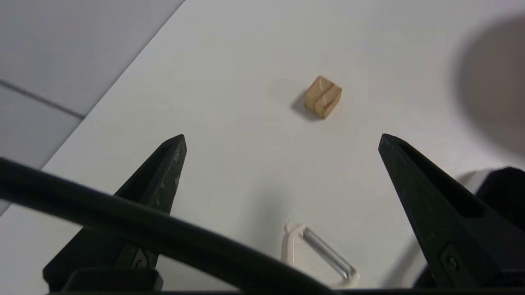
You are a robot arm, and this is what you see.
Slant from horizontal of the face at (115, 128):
0°
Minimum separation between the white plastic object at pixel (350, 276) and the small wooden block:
10 centimeters
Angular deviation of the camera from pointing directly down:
17°
